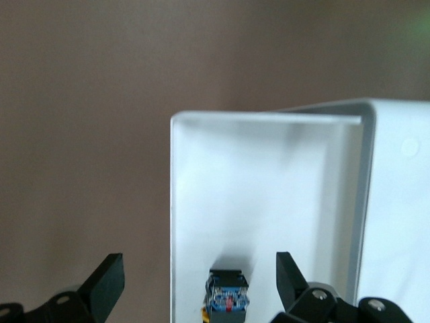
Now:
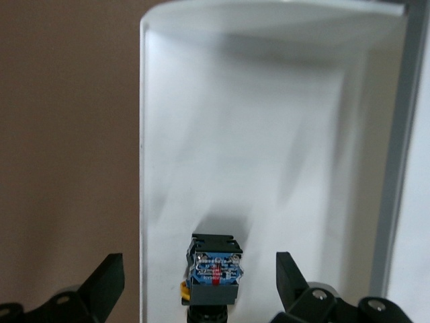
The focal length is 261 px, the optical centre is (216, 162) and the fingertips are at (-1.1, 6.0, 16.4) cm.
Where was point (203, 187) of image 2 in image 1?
[218, 234]
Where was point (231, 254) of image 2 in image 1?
[240, 288]
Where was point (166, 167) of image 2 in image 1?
[189, 221]
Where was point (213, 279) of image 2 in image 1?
[226, 307]
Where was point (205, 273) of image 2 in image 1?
[220, 303]
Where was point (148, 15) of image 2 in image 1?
[177, 115]
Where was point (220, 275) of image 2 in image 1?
[232, 304]
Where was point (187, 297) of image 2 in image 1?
[207, 321]
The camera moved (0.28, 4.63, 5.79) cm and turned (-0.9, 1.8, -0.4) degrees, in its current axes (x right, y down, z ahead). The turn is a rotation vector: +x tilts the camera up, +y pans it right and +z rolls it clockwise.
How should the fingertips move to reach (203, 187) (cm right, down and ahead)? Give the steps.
Match in image 1: (218, 234)
Lens distortion: small
Corrected for the turn = (218, 234) rotated by (0.9, -1.8, 0.4) degrees = (209, 230)
Shift in y = 230 - 187 = 43 px
Pixels from centre = 230 - 162 = 68 px
Depth = (focal length × move down - pixels from centre × move ahead) / shift = (261 × 4.63 - 68 × 5.79) / 43 = (1208.43 - 393.72) / 43 = 814.71 / 43 = 18.9 cm
Right of the camera = (x - centre x) × depth / focal length = (203 - 216) × 18.9 / 261 = -0.9 cm
Down from the camera = (y - centre y) × depth / focal length = (187 - 162) × 18.9 / 261 = 1.8 cm
Offset = (right, down, depth) - fingertips = (-0.9, 1.8, 18.9) - (-1.1, 6.0, 16.4) = (0.2, -4.2, 2.5) cm
Between the fingers? no
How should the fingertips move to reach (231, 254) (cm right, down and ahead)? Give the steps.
Match in image 1: (240, 288)
Lens distortion: small
Corrected for the turn = (240, 288) rotated by (0.9, -1.8, 0.4) degrees = (231, 283)
Shift in y = 283 - 254 = 29 px
Pixels from centre = 283 - 162 = 121 px
Depth = (focal length × move down - pixels from centre × move ahead) / shift = (261 × 4.63 - 121 × 5.79) / 29 = (1208.43 - 700.59) / 29 = 507.84 / 29 = 17.5 cm
Right of the camera = (x - centre x) × depth / focal length = (231 - 216) × 17.5 / 261 = 1.0 cm
Down from the camera = (y - centre y) × depth / focal length = (254 - 162) × 17.5 / 261 = 6.2 cm
Offset = (right, down, depth) - fingertips = (1.0, 6.2, 17.5) - (-1.1, 6.0, 16.4) = (2.1, 0.2, 1.1) cm
Between the fingers? maybe
